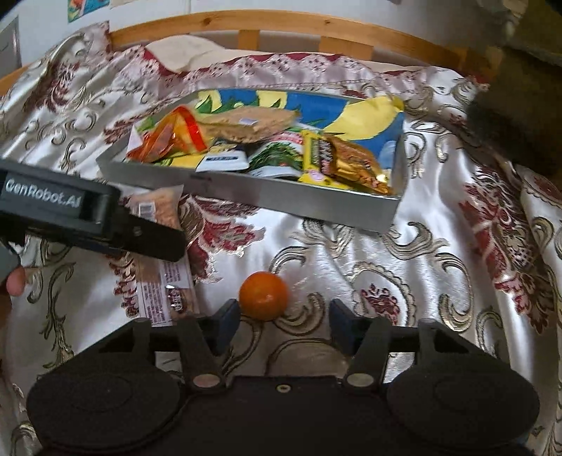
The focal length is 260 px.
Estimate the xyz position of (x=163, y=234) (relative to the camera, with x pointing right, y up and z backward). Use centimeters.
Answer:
(-6.4, 0.4, -12.8)

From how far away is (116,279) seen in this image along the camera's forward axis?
0.19m

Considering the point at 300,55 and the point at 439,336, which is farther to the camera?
the point at 300,55

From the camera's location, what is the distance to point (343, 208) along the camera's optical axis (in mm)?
198

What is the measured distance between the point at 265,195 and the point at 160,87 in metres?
0.45

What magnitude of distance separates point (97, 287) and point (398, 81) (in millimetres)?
567

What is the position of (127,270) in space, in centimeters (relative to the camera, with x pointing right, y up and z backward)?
(-13.4, -2.4, -19.6)

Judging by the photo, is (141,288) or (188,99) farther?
(188,99)

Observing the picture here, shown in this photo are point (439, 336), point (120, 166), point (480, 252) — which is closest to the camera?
point (439, 336)

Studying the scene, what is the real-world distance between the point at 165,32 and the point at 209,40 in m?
0.14

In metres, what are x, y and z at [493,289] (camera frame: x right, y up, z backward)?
(0.169, -0.038, -0.160)

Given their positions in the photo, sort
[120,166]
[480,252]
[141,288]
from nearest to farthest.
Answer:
[141,288]
[480,252]
[120,166]

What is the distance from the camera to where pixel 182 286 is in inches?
6.25

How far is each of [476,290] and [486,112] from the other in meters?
0.19

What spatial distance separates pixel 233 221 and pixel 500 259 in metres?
0.22

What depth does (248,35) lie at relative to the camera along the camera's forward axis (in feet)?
1.53

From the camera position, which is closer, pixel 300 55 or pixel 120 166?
pixel 120 166

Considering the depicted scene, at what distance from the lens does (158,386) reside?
0.05m

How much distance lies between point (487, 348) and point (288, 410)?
0.19m

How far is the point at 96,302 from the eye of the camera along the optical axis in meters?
0.17

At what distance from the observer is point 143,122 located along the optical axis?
0.964 feet

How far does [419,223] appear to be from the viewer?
0.23m

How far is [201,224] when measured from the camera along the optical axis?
8.30 inches
